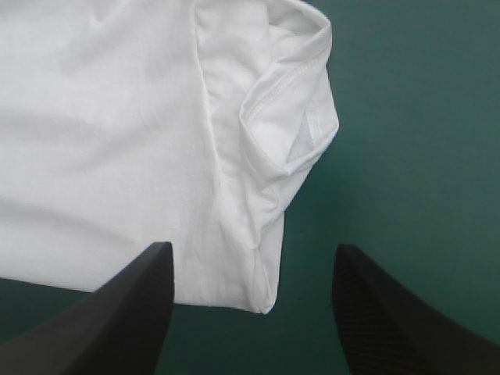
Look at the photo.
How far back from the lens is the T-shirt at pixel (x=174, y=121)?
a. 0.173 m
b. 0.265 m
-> b
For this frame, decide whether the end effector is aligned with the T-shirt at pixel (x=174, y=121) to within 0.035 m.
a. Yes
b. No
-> b
